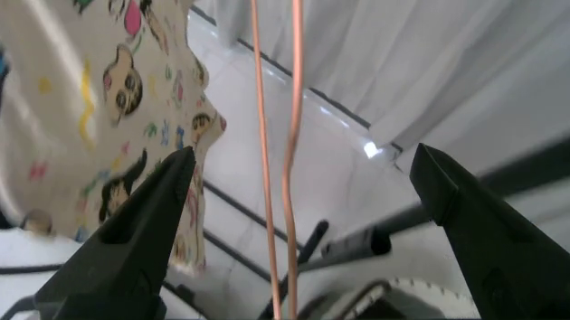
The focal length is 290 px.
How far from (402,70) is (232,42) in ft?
2.344

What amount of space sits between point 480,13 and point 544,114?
12.12 inches

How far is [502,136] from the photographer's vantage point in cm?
84.9

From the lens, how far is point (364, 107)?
113.3 cm

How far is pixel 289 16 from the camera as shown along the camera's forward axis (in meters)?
1.061

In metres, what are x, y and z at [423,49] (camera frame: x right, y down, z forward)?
(0.392, -0.313, 0.828)

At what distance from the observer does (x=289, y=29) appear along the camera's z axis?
1.099 meters

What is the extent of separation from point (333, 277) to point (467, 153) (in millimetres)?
605

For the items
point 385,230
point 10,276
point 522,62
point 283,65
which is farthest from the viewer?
point 283,65

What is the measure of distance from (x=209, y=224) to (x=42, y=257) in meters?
0.528

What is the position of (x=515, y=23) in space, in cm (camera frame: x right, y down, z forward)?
(50.3, -30.0, 64.0)

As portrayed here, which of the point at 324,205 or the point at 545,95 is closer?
the point at 545,95

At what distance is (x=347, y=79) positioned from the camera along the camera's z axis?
1105 mm

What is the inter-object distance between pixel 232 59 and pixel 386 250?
3.650 ft

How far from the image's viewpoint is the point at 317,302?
849 millimetres

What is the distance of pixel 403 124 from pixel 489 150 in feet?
0.880

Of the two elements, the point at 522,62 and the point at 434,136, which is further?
the point at 434,136

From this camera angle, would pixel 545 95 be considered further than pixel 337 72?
No

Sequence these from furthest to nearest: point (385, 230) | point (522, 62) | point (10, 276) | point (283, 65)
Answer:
point (283, 65) > point (10, 276) > point (522, 62) > point (385, 230)

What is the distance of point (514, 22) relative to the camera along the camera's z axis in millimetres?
640

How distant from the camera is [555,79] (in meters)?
0.661

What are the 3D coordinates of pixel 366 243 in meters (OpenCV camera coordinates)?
(0.092, 0.094, 0.329)

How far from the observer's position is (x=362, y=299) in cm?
51.8
